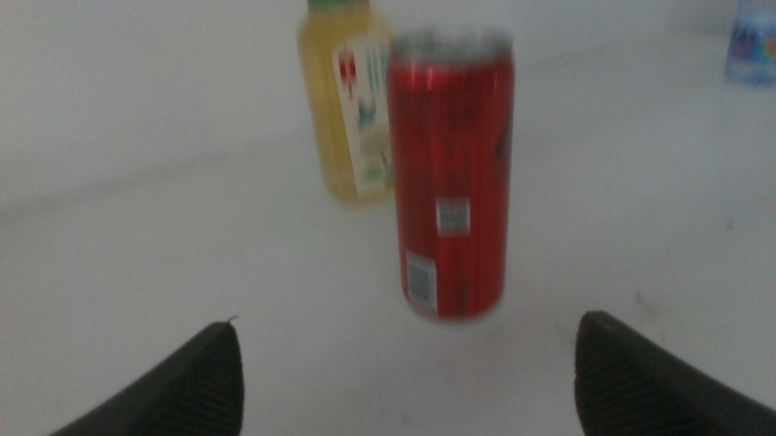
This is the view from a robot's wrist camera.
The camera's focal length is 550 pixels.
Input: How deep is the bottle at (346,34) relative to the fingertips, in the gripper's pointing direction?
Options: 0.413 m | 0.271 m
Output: 0.271 m
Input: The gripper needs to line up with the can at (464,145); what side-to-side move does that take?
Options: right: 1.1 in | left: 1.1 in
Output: right: 1.1 in
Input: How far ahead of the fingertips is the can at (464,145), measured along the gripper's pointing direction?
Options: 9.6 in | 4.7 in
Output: 4.7 in
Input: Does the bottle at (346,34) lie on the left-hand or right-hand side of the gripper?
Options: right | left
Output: left
